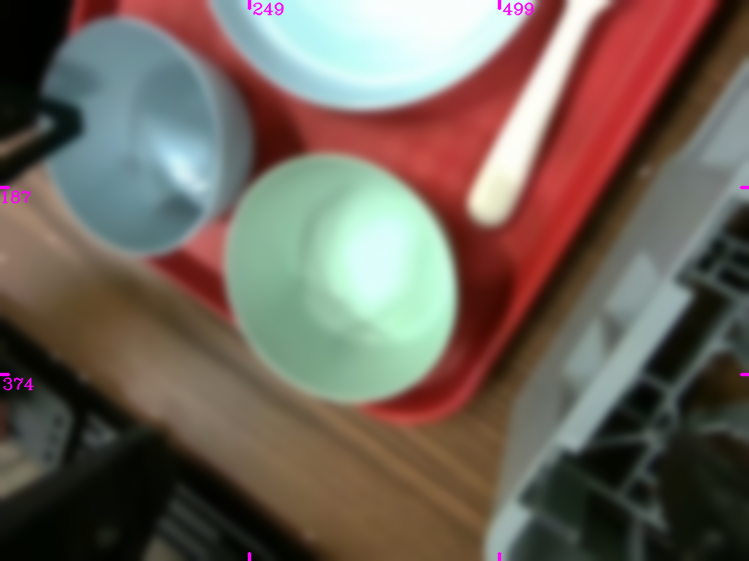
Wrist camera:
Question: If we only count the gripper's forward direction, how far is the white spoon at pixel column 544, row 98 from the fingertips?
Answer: 181mm

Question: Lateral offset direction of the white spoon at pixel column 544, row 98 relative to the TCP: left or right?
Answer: Right

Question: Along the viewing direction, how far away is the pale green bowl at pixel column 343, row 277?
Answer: 308mm

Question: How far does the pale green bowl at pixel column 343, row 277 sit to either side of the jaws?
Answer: 38mm left

